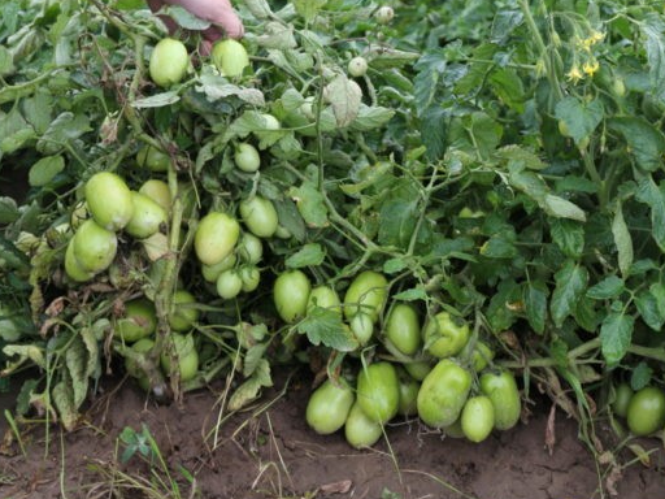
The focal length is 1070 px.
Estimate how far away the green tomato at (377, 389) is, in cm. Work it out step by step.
Opposite edges: (381, 362), (381, 424)
Actual size ≈ 12.0 cm
Size in pixels = 424 - 362 = 62 px
Depth = focal length * actual size / size in pixels = 1070 * 12.0 / 62 = 207.1 cm
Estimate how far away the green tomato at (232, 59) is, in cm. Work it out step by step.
Opposite edges: (231, 38), (231, 79)
Actual size ≈ 7.8 cm
Size in pixels = 79 - 38 = 41 px
Depth = focal length * actual size / size in pixels = 1070 * 7.8 / 41 = 203.6 cm
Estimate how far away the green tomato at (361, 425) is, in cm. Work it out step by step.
Opposite edges: (348, 412), (378, 441)
Actual size ≈ 8.1 cm
Size in pixels = sqrt((378 - 348)^2 + (441 - 412)^2) = 42 px
Depth = focal length * actual size / size in pixels = 1070 * 8.1 / 42 = 206.4 cm
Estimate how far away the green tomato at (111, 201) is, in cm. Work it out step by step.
Opposite edges: (110, 172), (110, 230)
Actual size ≈ 10.8 cm
Size in pixels = 230 - 172 = 58 px
Depth = focal length * actual size / size in pixels = 1070 * 10.8 / 58 = 199.2 cm
